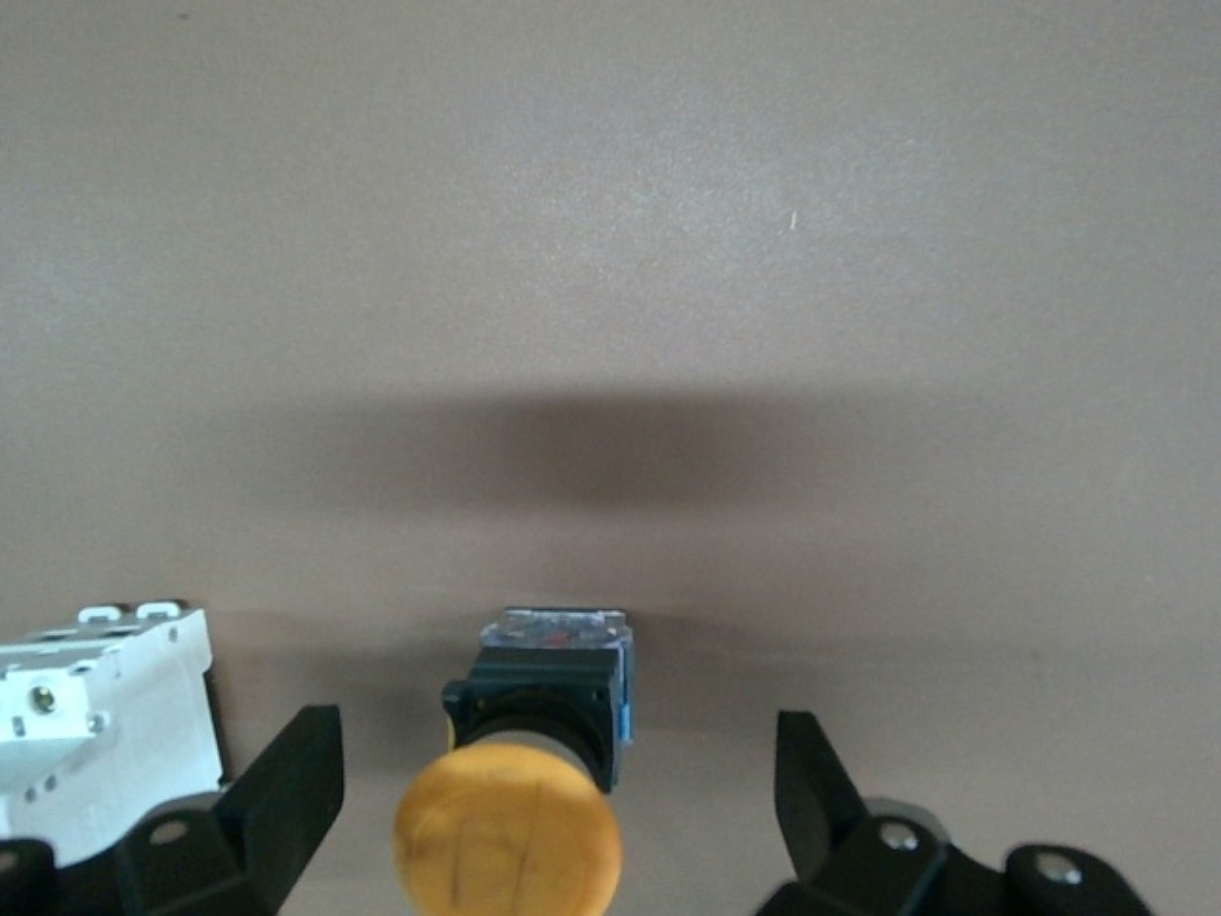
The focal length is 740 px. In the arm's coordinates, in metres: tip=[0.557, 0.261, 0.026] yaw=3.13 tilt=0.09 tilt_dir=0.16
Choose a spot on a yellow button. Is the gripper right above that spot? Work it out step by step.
Yellow button: pixel (506, 831)
Spot straight below the gripper: (566, 729)
Gap right in the picture ≈ -0.004 m
Gap up in the picture ≈ 0.006 m (measured in the arm's xy plane; from this camera angle, the point appears below the landing spot)
Picture right, in the arm's axes = (cos(yaw), sin(yaw)) = (cos(3.13), sin(3.13)) = (-1.000, 0.012)
Picture up, in the arm's axes = (-sin(yaw), cos(yaw)) = (-0.012, -1.000)
Move = gap right × picture right + gap up × picture up = -0.004 × (-1.000, 0.012) + 0.006 × (-0.012, -1.000) = (0.004, -0.006) m
New position = tip + move = (0.557, 0.261) + (0.004, -0.006) = (0.561, 0.255) m
Length of the move = √(0.004² + (-0.006)²) = 0.007 m
Lined up (within 0.02 m)? 0.007 < 0.02, so yes
